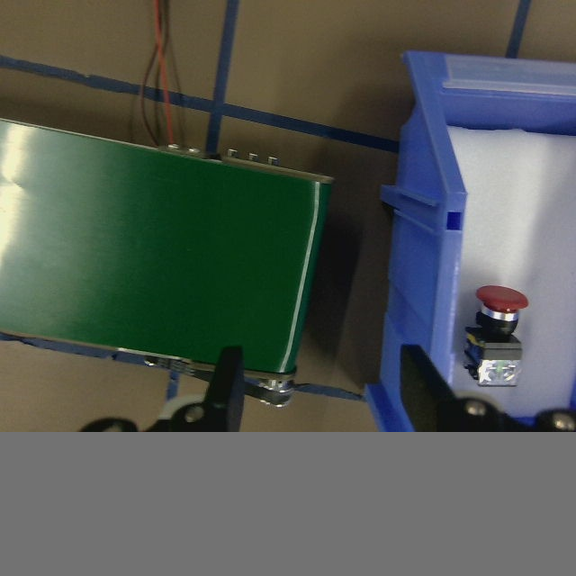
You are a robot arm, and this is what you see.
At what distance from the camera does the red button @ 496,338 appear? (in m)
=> I'd say 0.342 m.
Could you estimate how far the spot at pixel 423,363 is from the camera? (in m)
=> Roughly 0.137 m.
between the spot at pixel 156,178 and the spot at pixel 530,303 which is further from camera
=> I'd go with the spot at pixel 530,303.
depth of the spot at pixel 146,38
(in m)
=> Somewhere near 0.342 m.
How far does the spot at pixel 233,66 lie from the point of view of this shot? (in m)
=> Looks like 0.349 m.
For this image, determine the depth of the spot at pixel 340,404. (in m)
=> Somewhere near 0.408 m.
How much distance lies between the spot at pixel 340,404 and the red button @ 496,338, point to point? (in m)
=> They're about 0.160 m apart.
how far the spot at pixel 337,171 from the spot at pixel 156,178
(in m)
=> approx 0.155 m
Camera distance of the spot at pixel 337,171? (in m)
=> Estimated at 0.368 m.
